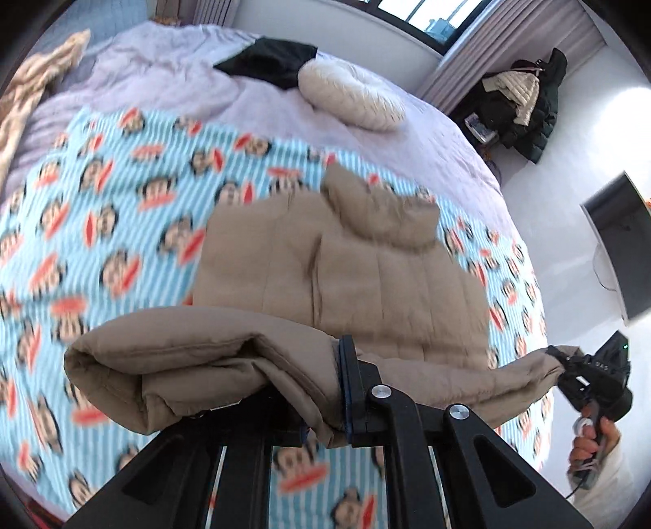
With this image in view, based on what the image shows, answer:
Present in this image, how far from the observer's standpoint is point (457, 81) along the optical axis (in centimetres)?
114.9

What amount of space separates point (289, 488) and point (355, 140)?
71.3 centimetres

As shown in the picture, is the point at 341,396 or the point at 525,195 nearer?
the point at 341,396

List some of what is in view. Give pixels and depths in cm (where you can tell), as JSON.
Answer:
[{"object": "tan padded hooded jacket", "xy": [358, 269], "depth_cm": 36.3}, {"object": "cream round cushion", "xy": [350, 96], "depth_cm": 53.9}, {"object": "black garment", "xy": [268, 61]}, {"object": "orange striped cloth", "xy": [36, 81]}, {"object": "blue-striped monkey-print blanket", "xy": [114, 212]}, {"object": "dark screen", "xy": [622, 244]}]

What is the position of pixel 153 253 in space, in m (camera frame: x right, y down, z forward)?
(-0.242, -0.034, 0.288)

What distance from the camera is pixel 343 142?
547 mm

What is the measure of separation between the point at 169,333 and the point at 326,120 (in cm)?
67.9

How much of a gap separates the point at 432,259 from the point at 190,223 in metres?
0.422

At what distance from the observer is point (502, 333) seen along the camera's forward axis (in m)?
0.503

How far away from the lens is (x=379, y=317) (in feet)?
1.141

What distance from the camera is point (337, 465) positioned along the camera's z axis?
0.857 feet

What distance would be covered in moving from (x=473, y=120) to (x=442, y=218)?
143.5 centimetres

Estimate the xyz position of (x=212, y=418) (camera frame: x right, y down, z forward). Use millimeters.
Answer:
(-37, 45, 66)

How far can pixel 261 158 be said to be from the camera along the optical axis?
429mm

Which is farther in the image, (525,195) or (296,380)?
(525,195)

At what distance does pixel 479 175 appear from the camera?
2.824 feet

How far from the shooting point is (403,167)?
617mm

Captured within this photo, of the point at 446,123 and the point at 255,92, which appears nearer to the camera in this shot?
the point at 255,92
